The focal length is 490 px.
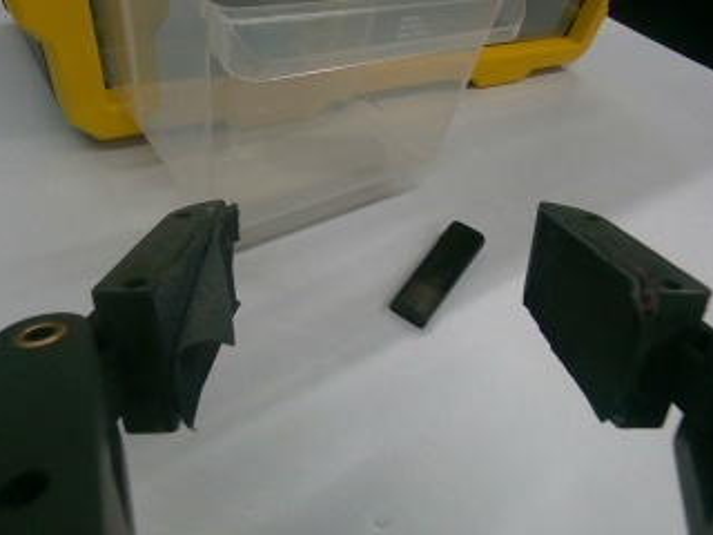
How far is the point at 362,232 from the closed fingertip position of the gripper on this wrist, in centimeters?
11.6

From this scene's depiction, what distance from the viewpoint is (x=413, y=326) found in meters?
0.191

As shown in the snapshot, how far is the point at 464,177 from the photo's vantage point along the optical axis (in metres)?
0.272

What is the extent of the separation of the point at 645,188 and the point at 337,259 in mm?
219

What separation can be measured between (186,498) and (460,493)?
0.266 feet

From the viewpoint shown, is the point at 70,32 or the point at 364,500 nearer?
the point at 364,500

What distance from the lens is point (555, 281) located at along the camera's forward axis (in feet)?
0.326

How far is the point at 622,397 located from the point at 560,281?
0.084 ft

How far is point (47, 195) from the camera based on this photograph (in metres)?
0.201

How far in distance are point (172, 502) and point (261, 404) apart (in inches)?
1.47

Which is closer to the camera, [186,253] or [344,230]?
[186,253]

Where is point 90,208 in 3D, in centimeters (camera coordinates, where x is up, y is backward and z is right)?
(2.5, -20.0, -11.1)

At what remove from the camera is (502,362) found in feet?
0.614

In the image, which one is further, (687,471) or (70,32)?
(70,32)

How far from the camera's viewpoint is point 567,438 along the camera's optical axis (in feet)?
0.557

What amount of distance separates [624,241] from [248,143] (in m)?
0.109

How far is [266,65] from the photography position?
0.121 metres

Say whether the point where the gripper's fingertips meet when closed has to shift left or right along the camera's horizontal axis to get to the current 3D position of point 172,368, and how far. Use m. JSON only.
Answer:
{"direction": "left", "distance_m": 0.035}

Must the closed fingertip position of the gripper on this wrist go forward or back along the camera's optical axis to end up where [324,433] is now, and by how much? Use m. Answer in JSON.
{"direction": "forward", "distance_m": 0.046}

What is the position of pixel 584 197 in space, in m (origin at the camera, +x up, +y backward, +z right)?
(0.041, -0.282, 0.133)

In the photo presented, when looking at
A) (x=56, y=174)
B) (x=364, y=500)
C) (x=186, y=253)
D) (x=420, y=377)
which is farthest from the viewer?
(x=56, y=174)

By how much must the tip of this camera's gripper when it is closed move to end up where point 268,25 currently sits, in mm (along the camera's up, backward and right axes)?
(54, -10, -26)

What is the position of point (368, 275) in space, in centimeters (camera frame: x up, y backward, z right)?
(-0.3, -20.5, 0.5)

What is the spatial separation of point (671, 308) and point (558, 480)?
0.350 feet

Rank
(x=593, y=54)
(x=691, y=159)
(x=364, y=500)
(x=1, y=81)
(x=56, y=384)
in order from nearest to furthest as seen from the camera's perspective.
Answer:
1. (x=56, y=384)
2. (x=364, y=500)
3. (x=1, y=81)
4. (x=691, y=159)
5. (x=593, y=54)

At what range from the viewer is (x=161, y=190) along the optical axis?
0.709ft

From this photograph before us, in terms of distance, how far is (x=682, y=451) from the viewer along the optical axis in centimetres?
7.3
